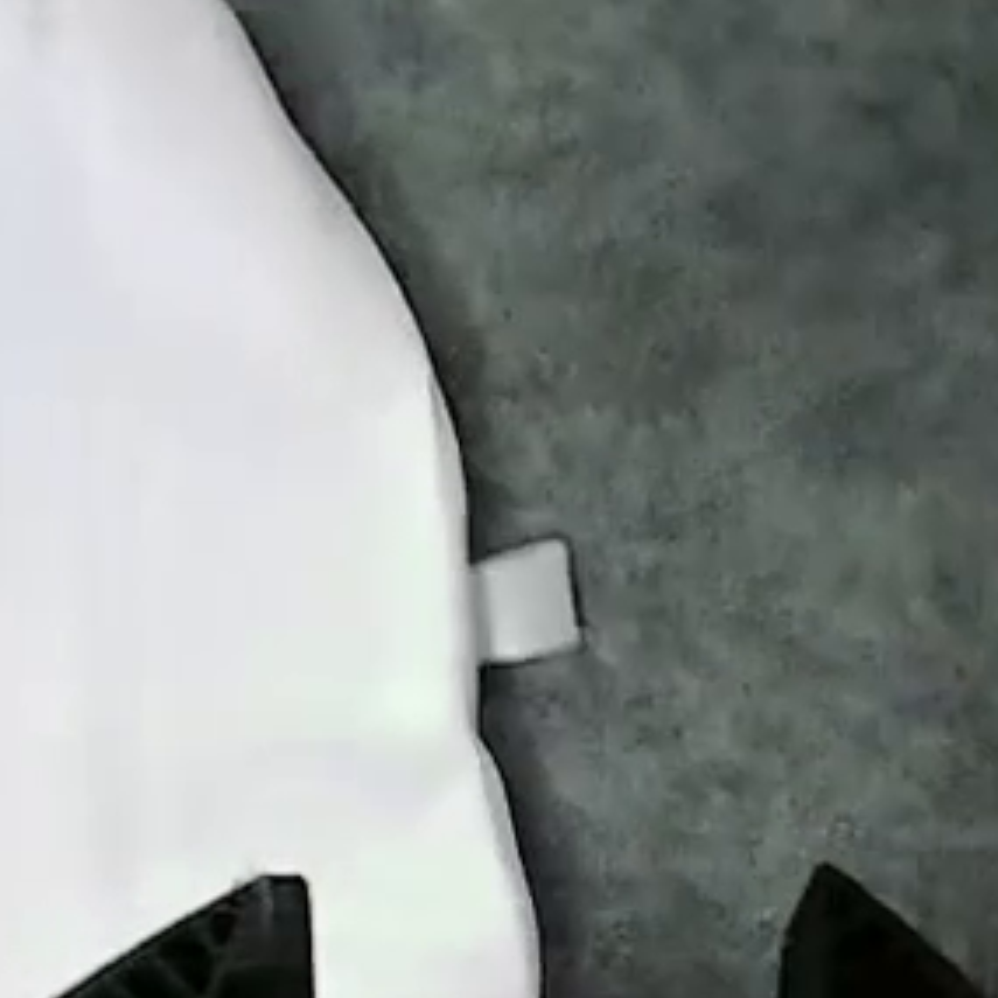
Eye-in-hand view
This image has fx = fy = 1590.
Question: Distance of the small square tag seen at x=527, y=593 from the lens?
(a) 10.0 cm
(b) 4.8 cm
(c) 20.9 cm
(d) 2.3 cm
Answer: (c) 20.9 cm

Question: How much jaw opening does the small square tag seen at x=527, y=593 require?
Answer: 1.4 cm

